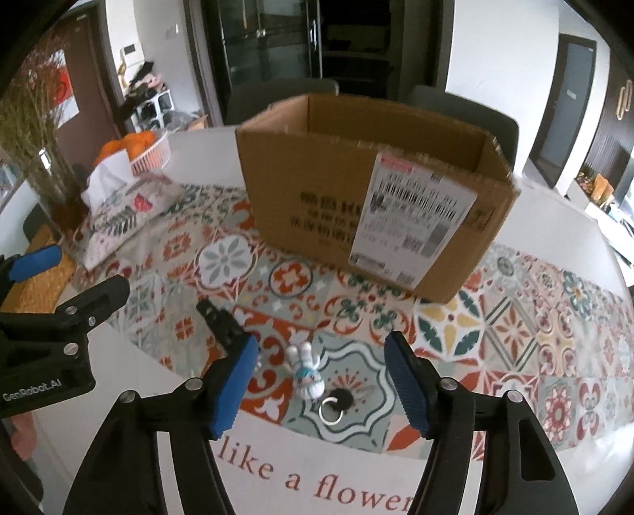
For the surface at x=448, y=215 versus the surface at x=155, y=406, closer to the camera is the surface at x=155, y=406.
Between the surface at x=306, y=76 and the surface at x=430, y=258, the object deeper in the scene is the surface at x=306, y=76.
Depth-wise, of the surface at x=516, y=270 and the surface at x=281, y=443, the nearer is the surface at x=281, y=443.
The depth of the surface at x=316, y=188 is 196 mm.
